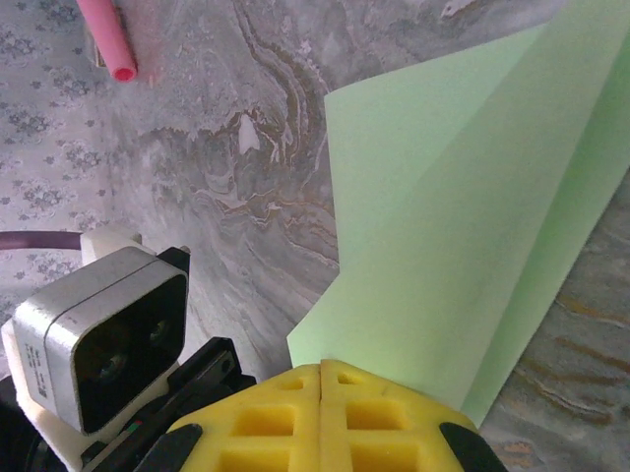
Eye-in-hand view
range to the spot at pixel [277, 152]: 16 cm.
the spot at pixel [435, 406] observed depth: 7 cm.
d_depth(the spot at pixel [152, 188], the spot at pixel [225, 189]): 15 cm.
